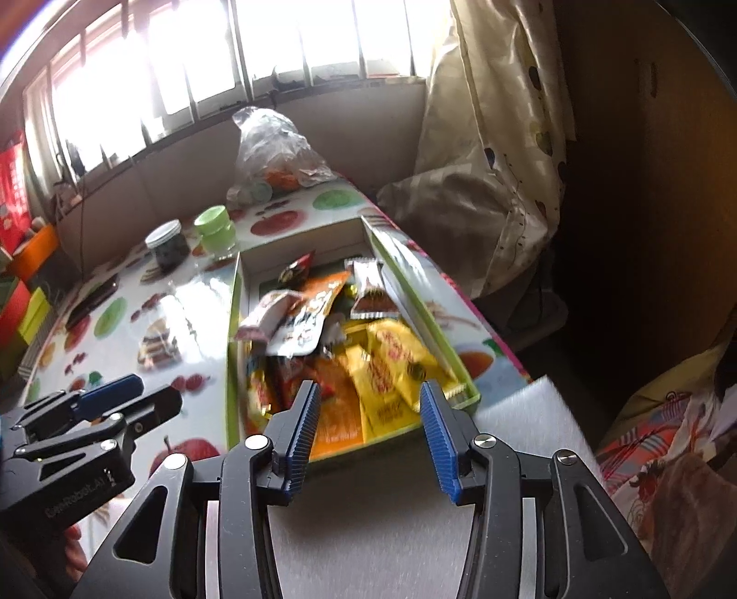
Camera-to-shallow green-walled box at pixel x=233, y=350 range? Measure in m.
Estimated at 0.196 meters.

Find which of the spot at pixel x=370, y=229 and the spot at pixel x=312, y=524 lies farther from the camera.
It would be the spot at pixel x=370, y=229.

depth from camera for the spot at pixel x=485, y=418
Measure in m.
Close to 0.157 meters.

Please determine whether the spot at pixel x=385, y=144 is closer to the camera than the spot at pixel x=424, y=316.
no

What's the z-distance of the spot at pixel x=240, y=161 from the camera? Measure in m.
Around 0.458 meters.

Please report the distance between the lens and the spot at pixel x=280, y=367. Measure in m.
About 0.185 meters.

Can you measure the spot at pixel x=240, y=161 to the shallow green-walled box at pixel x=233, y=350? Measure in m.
roughly 0.445 meters

